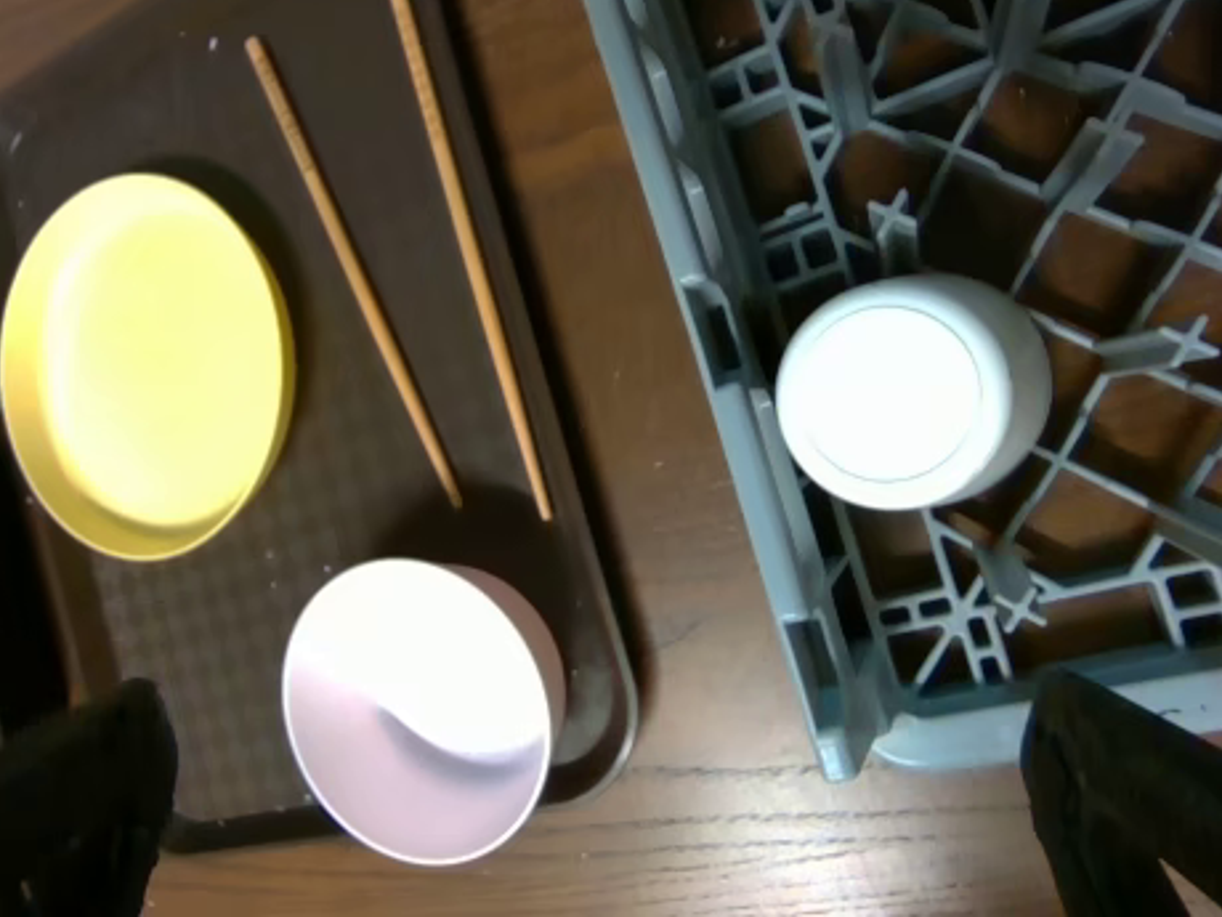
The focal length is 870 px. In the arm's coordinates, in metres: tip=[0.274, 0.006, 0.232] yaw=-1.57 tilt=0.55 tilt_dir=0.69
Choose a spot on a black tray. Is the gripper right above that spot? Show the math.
Black tray: pixel (144, 102)
Spot straight below the gripper: (778, 559)
Offset right in the image ~ -0.328 m
Offset up in the image ~ 0.194 m
Image right, in the arm's axes = (cos(yaw), sin(yaw)) = (cos(-1.57), sin(-1.57)) = (0.001, -1.000)
Image up, in the arm's axes = (-sin(yaw), cos(yaw)) = (1.000, 0.001)
Move = offset right * image right + offset up * image up = -0.328 * (0.001, -1.000) + 0.194 * (1.000, 0.001) = (0.194, 0.328) m
Target = tip + move = (0.274, 0.006) + (0.194, 0.328) = (0.468, 0.334) m
Distance to move = sqrt(0.194**2 + 0.328**2) = 0.381 m
Lined up (within 0.02 m)? 0.381 >= 0.02, so no
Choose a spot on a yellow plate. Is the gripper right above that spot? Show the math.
Yellow plate: pixel (144, 336)
Spot straight below the gripper: (778, 559)
Offset right in the image ~ -0.329 m
Offset up in the image ~ 0.077 m
Image right, in the arm's axes = (cos(yaw), sin(yaw)) = (cos(-1.57), sin(-1.57)) = (0.001, -1.000)
Image up, in the arm's axes = (-sin(yaw), cos(yaw)) = (1.000, 0.001)
Move = offset right * image right + offset up * image up = -0.329 * (0.001, -1.000) + 0.077 * (1.000, 0.001) = (0.077, 0.329) m
Target = tip + move = (0.274, 0.006) + (0.077, 0.329) = (0.351, 0.335) m
Distance to move = sqrt(0.077**2 + 0.329**2) = 0.338 m
Lined up (within 0.02 m)? 0.338 >= 0.02, so no
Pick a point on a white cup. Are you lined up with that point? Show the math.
White cup: pixel (917, 362)
Spot straight below the gripper: (778, 559)
Offset right in the image ~ 0.033 m
Offset up in the image ~ 0.051 m
Image right, in the arm's axes = (cos(yaw), sin(yaw)) = (cos(-1.57), sin(-1.57)) = (0.001, -1.000)
Image up, in the arm's axes = (-sin(yaw), cos(yaw)) = (1.000, 0.001)
Move = offset right * image right + offset up * image up = 0.033 * (0.001, -1.000) + 0.051 * (1.000, 0.001) = (0.051, -0.033) m
Target = tip + move = (0.274, 0.006) + (0.051, -0.033) = (0.325, -0.027) m
Distance to move = sqrt(0.051**2 + (-0.033)**2) = 0.061 m
Lined up (within 0.02 m)? 0.061 >= 0.02, so no
